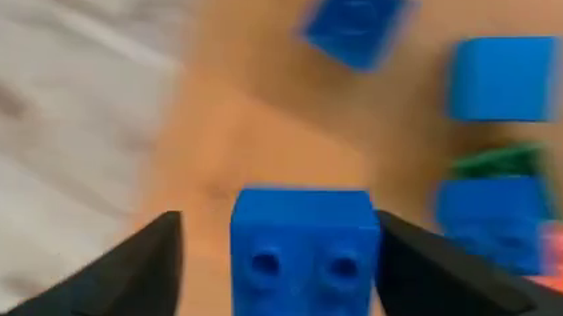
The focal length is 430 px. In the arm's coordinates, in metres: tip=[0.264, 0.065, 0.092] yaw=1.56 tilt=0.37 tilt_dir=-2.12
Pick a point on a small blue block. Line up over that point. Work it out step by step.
Small blue block: at (306, 235)
Going straight down, the gripper lands at: (280, 228)
Gap right in the image ≈ 0.009 m
Gap up in the image ≈ 0.005 m
Image right, in the arm's axes = (cos(yaw), sin(yaw)) = (cos(1.56), sin(1.56)) = (0.011, 1.000)
Image up, in the arm's axes = (-sin(yaw), cos(yaw)) = (-1.000, 0.011)
Move = gap right × image right + gap up × image up = 0.009 × (0.011, 1.000) + 0.005 × (-1.000, 0.011) = (-0.005, 0.009) m
Target = tip + move = (0.264, 0.065) + (-0.005, 0.009) = (0.259, 0.074) m
Distance to move = √((-0.005)² + 0.009²) = 0.010 m
Lined up before the move (within 0.02 m)? 0.010 < 0.02, so yes
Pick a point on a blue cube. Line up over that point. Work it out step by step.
Blue cube: at (504, 75)
Going straight down, the gripper lands at: (280, 228)
Gap right in the image ≈ 0.063 m
Gap up in the image ≈ 0.039 m
Image right, in the arm's axes = (cos(yaw), sin(yaw)) = (cos(1.56), sin(1.56)) = (0.011, 1.000)
Image up, in the arm's axes = (-sin(yaw), cos(yaw)) = (-1.000, 0.011)
Move = gap right × image right + gap up × image up = 0.063 × (0.011, 1.000) + 0.039 × (-1.000, 0.011) = (-0.038, 0.063) m
Target = tip + move = (0.264, 0.065) + (-0.038, 0.063) = (0.226, 0.128) m
Distance to move = √((-0.038)² + 0.063²) = 0.074 m
Lined up before the move (within 0.02 m)? 0.074 ≥ 0.02, so no
